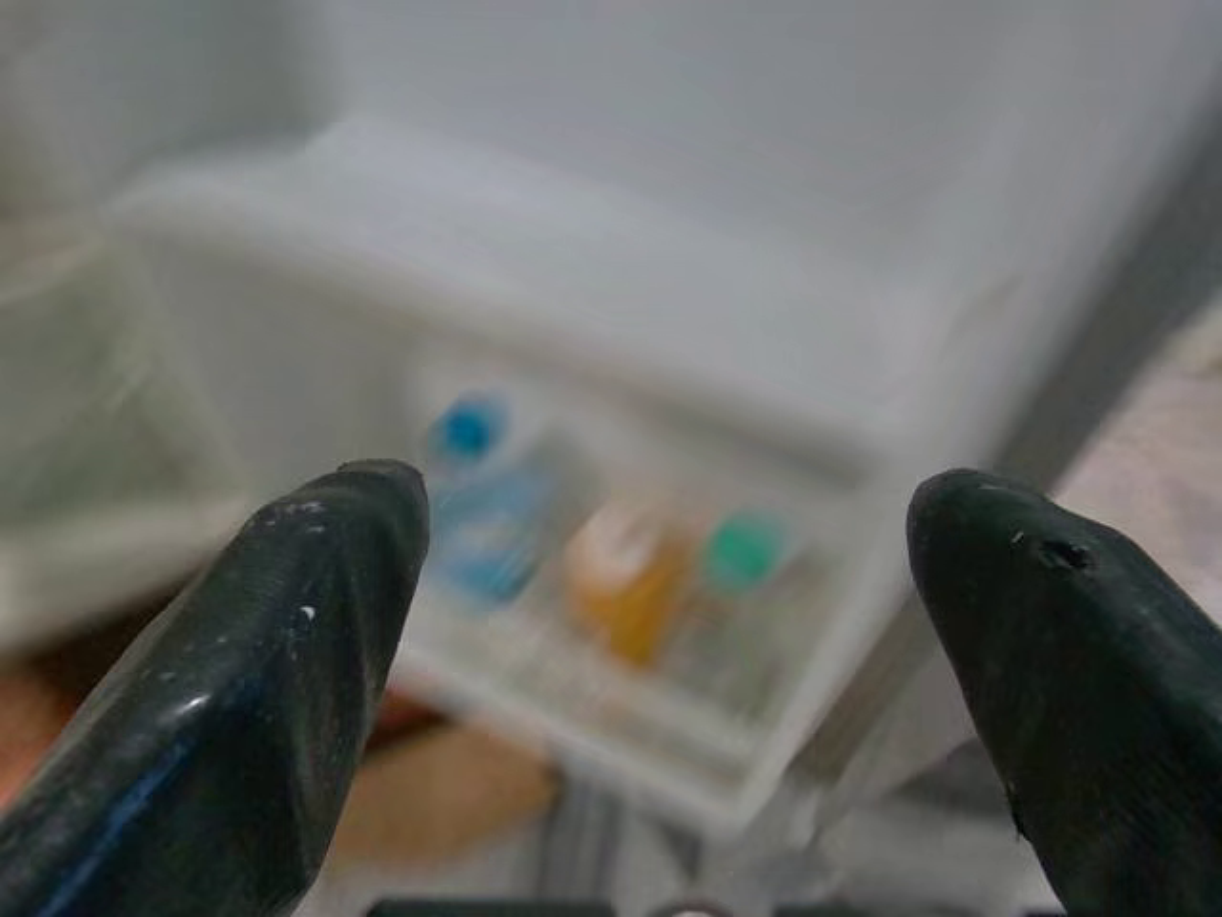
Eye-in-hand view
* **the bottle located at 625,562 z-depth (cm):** 39.6
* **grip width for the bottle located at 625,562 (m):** 0.064
